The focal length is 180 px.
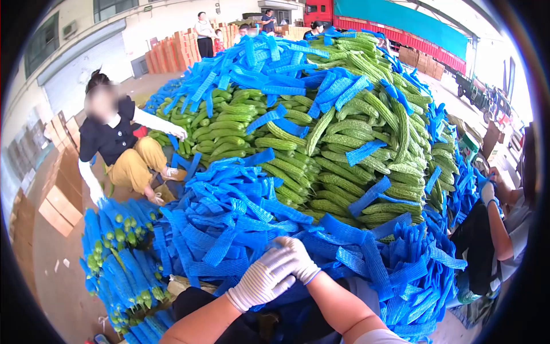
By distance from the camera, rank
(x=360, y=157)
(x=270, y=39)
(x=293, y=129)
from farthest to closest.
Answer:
(x=270, y=39)
(x=293, y=129)
(x=360, y=157)

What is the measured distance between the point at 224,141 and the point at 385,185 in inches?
35.47

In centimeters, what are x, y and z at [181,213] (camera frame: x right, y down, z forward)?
(-36.6, 20.0, 66.2)

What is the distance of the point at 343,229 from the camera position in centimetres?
56.3

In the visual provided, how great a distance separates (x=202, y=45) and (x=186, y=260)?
11.319ft

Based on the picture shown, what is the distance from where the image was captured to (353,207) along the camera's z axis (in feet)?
2.311

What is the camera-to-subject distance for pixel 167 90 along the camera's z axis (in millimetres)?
2077

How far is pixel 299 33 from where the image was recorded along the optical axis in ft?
13.856

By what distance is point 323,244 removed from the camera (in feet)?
1.858

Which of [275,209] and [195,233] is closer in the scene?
[195,233]

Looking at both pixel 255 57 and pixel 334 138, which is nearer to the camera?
pixel 334 138

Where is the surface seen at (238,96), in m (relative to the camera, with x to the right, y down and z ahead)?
(-0.159, -0.386, 0.911)

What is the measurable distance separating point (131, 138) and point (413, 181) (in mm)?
1560

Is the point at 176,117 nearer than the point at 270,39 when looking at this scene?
No

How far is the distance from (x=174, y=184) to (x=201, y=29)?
120.03 inches

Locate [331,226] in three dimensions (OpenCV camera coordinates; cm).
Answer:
(23.9, 22.6, 60.9)

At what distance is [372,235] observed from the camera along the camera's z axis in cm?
52.8

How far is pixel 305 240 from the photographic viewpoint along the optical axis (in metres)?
0.612

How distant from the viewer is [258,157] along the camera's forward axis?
2.963 feet

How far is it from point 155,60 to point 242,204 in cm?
582.0

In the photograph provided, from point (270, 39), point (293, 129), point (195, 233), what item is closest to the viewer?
point (195, 233)

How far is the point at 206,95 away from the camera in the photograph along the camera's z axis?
3.422ft

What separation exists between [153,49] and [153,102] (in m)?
3.720
